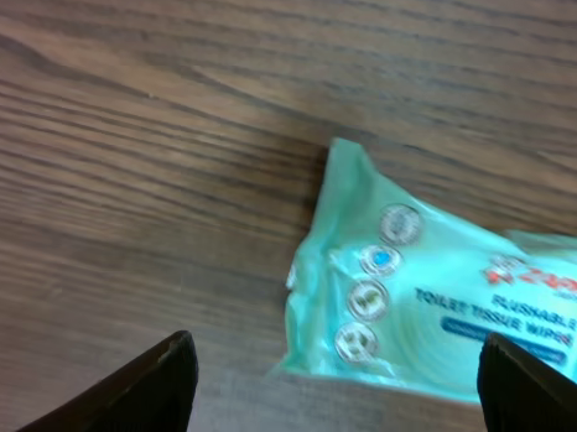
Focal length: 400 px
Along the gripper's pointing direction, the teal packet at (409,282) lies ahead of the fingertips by 0.047 m.
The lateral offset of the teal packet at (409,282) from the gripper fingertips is 0.026 m right.
